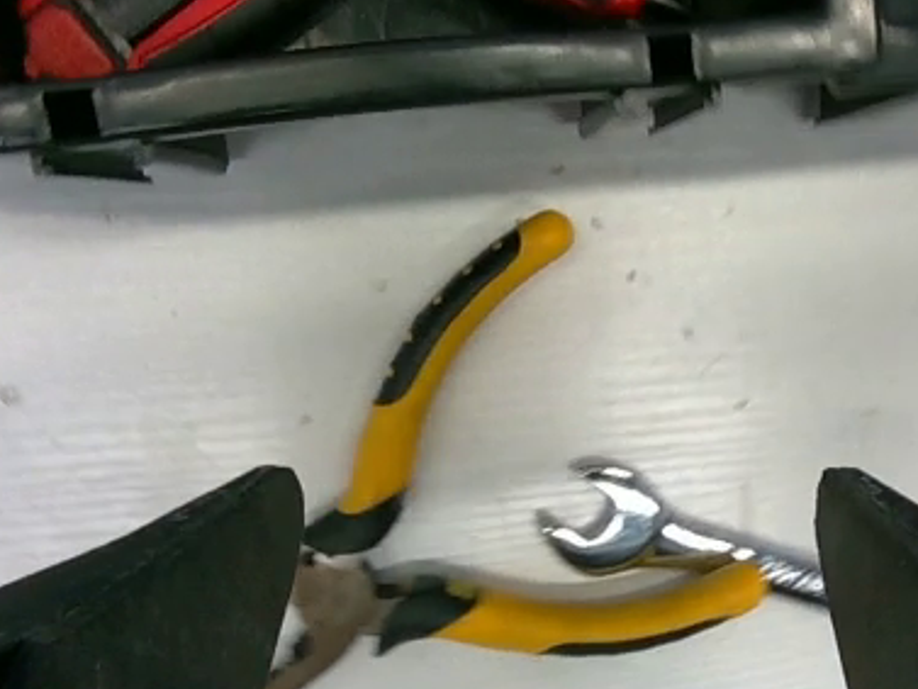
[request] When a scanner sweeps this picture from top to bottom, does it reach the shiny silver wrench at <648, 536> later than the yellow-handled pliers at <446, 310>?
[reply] Yes
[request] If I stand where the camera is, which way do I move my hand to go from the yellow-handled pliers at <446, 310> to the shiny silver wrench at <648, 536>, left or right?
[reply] Right
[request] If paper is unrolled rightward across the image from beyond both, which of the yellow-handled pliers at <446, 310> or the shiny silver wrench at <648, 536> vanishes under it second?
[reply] The shiny silver wrench
